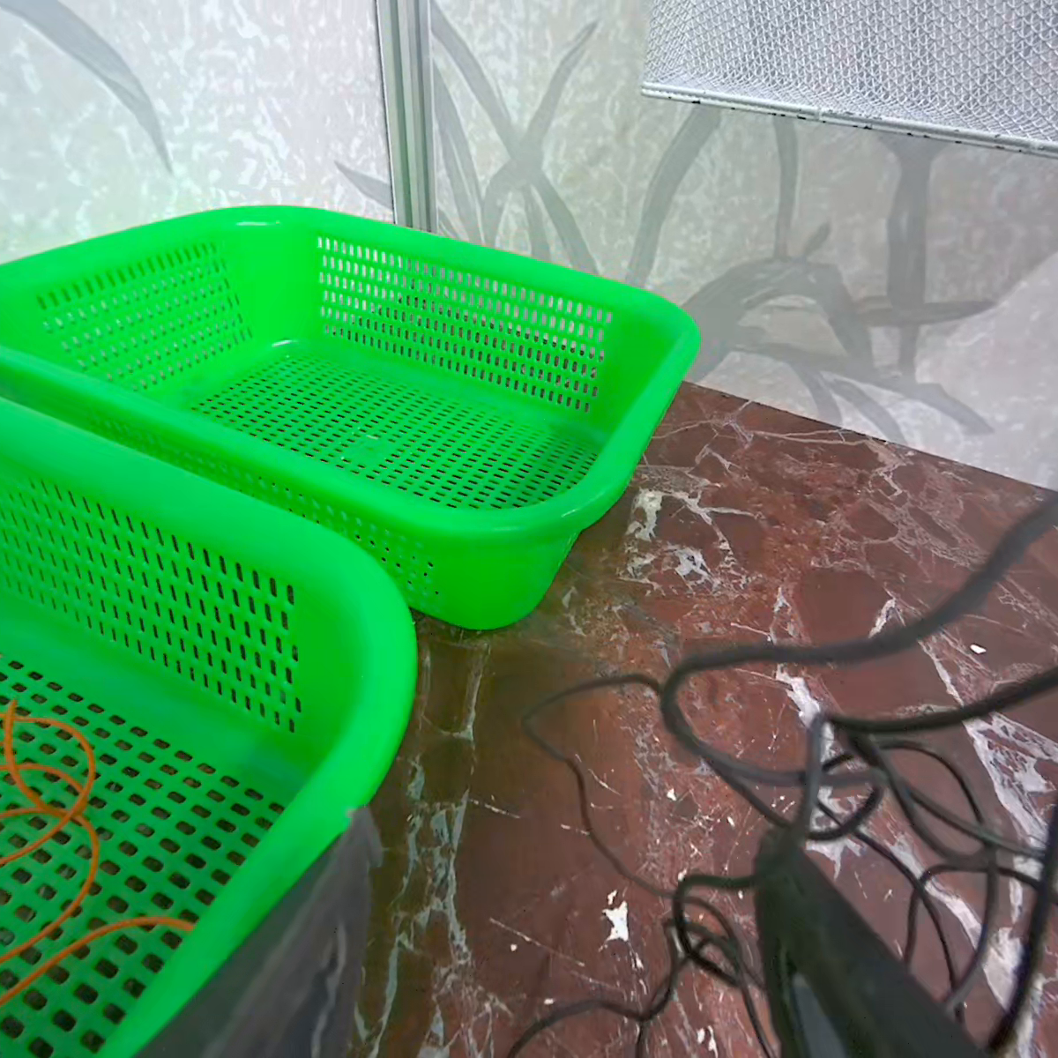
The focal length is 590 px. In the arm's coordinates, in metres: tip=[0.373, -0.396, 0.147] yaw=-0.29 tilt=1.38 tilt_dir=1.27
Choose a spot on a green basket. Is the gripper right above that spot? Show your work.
Green basket: pixel (420, 387)
Going straight down, the gripper lands: below the picture
Error right in the picture ≈ -0.101 m
Error up in the picture ≈ 0.386 m
Picture right, in the arm's axes = (cos(yaw), sin(yaw)) = (cos(-0.29), sin(-0.29)) = (0.958, -0.286)
Picture up, in the arm's axes = (-sin(yaw), cos(yaw)) = (0.286, 0.958)
Move = error right × picture right + error up × picture up = -0.101 × (0.958, -0.286) + 0.386 × (0.286, 0.958) = (0.014, 0.399) m
New position = tip + move = (0.373, -0.396) + (0.014, 0.399) = (0.387, 0.003) m
Length of the move = √(0.014² + 0.399²) = 0.399 m
Lined up (within 0.02 m)? 0.399 ≥ 0.02, so no
